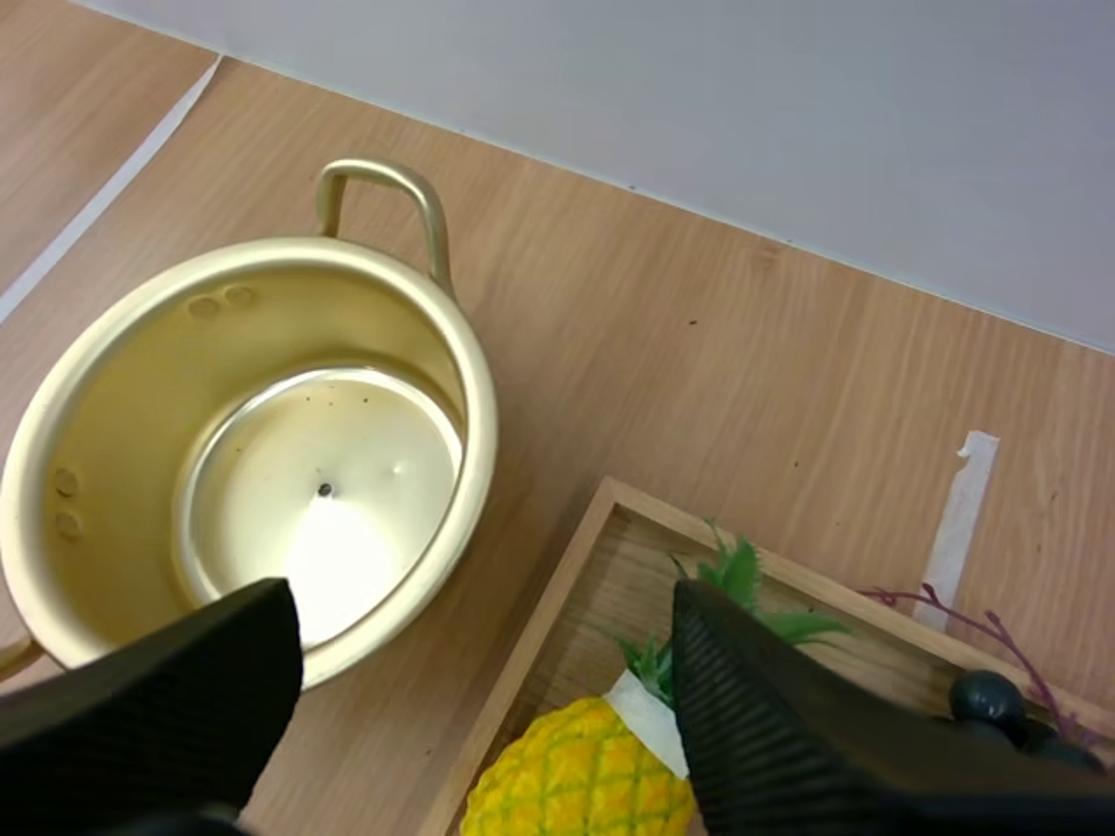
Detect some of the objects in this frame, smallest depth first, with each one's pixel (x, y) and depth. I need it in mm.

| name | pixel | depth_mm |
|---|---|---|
| yellow toy pineapple | [612, 765] | 185 |
| wooden tray | [617, 575] | 259 |
| gold metal pot | [317, 413] | 301 |

